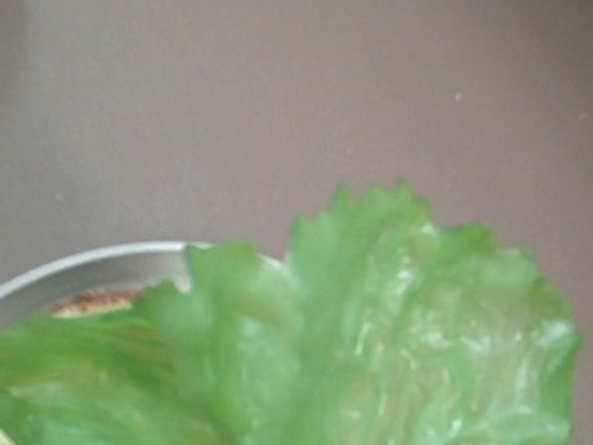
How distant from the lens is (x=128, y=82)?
34.3cm

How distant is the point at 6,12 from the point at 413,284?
0.931ft

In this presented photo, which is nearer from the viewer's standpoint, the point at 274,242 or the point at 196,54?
the point at 274,242

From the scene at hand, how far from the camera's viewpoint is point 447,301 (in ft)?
0.43

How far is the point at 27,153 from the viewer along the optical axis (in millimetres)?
324

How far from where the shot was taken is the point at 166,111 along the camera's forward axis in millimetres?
338

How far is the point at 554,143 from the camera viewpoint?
0.35 metres

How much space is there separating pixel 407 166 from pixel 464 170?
2.7 cm

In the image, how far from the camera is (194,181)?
32.4cm

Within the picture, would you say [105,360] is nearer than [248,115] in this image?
Yes

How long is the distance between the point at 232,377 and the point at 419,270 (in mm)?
39

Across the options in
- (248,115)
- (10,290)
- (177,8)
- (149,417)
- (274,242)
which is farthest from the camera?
(177,8)

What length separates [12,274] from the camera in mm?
300

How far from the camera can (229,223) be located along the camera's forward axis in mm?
317

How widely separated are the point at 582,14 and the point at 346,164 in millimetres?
163

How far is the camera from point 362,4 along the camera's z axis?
0.37 m

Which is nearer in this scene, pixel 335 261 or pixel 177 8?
pixel 335 261

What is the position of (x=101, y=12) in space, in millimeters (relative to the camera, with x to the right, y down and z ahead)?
(-86, -94, 358)

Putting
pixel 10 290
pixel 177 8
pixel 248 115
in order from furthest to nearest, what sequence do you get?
pixel 177 8 > pixel 248 115 > pixel 10 290

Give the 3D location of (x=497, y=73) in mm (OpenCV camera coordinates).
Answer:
(100, -74, 363)

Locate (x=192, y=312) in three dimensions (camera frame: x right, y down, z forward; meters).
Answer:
(-0.018, 0.016, 0.135)

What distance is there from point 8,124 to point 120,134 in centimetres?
4.5

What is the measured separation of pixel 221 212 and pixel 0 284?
8.8 cm
